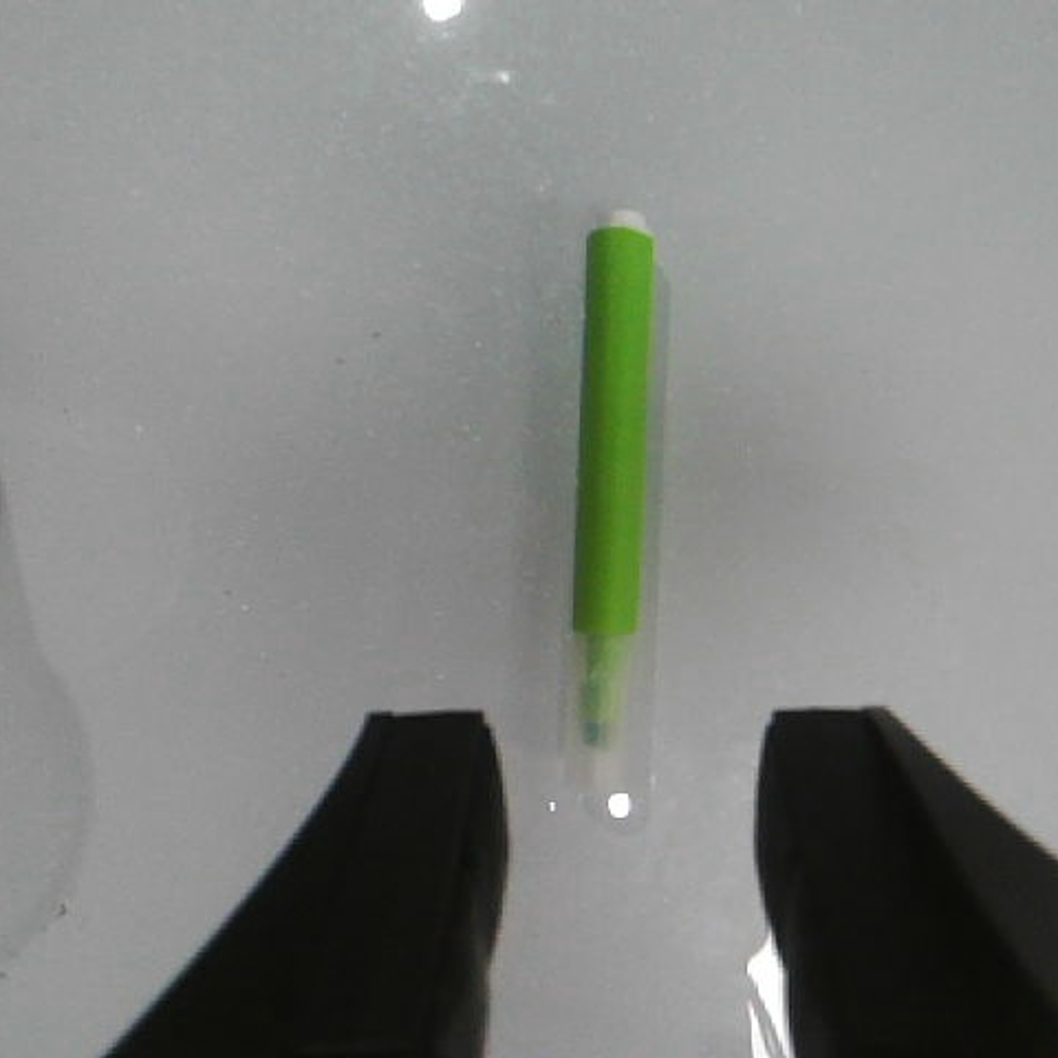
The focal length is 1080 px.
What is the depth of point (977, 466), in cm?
25.8
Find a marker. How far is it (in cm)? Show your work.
Location: (618, 373)
Edge pixels: (578, 515), (647, 517)
Size in the image = √((647 - 578)² + (517 - 515)²) = 69 px
Physical size ≈ 1.6 cm
Depth = focal length · physical size / size in the image = 1080 · 1.6 / 69 = 25.0 cm
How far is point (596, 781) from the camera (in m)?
0.258
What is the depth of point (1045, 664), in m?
0.253
